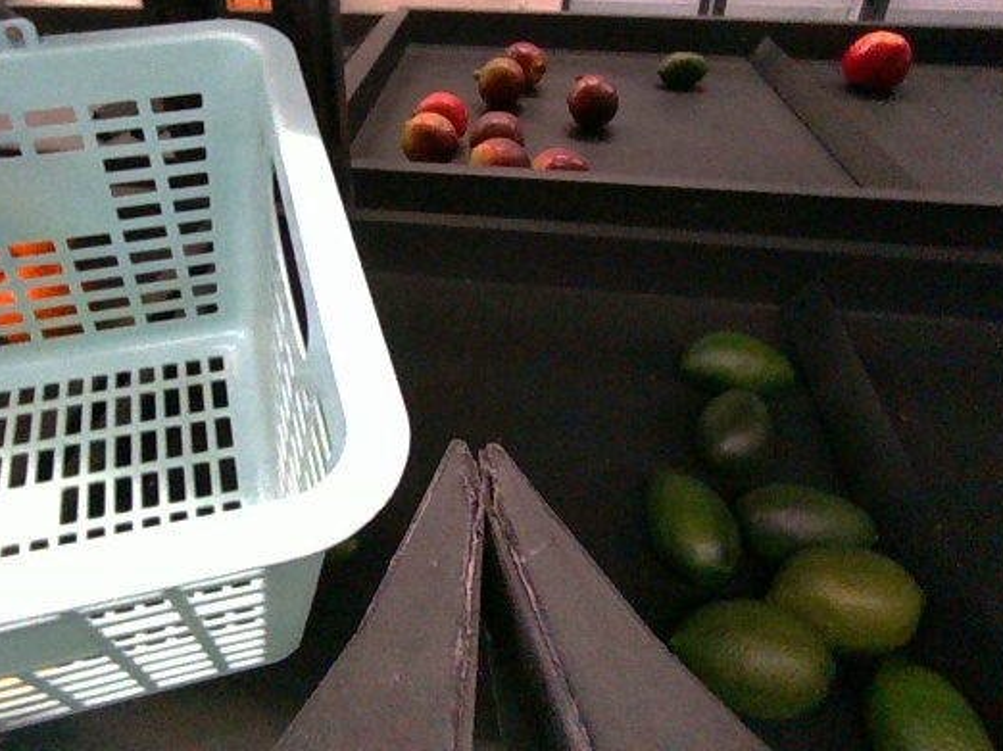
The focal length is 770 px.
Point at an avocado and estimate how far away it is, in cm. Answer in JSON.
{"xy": [784, 519], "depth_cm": 52.9}
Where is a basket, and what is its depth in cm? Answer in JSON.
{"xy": [97, 387], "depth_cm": 46.1}
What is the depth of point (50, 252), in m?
0.423
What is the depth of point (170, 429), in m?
0.437
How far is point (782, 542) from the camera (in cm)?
52.4
